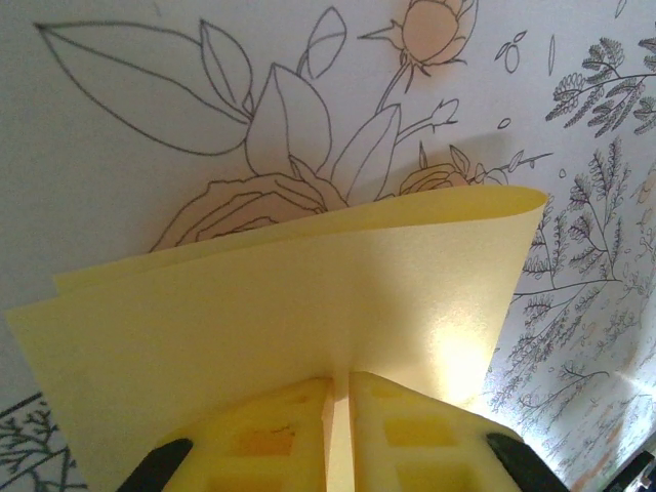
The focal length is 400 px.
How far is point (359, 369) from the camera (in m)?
0.09
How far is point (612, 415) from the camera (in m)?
0.28
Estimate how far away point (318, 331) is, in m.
0.08
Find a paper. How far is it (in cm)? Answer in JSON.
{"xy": [400, 294], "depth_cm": 8.7}
